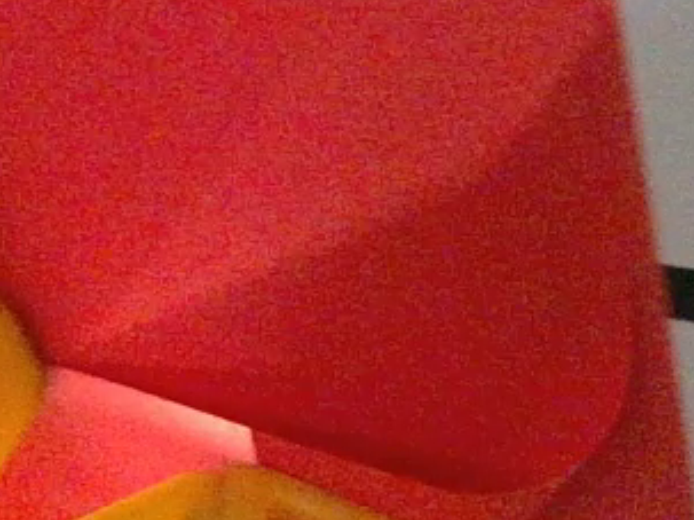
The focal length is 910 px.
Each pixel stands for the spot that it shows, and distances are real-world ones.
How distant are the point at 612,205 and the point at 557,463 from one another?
0.022 meters

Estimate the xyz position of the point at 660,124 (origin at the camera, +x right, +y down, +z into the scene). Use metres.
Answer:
(0.021, -0.009, 0.065)

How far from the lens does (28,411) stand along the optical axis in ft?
0.377

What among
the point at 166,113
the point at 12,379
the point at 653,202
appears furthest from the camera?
the point at 12,379

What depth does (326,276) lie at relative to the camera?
0.085 metres

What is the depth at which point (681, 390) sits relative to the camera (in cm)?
7.1

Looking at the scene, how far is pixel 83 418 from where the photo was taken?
4.49 inches

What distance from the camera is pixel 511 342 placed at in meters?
0.077

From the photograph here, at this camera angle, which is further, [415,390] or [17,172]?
[17,172]

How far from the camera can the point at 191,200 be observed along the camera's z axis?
9.2cm

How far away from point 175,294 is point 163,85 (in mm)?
23

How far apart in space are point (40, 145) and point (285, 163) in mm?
36

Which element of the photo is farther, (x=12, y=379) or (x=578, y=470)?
(x=12, y=379)

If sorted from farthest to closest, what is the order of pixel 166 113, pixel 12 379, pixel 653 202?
pixel 12 379 → pixel 166 113 → pixel 653 202

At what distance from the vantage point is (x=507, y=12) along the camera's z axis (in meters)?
0.068

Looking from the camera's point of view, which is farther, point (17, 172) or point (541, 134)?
point (17, 172)

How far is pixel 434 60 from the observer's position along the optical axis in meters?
0.072

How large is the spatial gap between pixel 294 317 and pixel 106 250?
0.088ft

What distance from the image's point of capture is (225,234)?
91 mm

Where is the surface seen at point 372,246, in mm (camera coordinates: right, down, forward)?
(2, -1, 81)

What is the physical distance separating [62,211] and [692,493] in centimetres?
7.0

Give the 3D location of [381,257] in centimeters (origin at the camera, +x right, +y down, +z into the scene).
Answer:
(0.3, 0.0, 8.1)
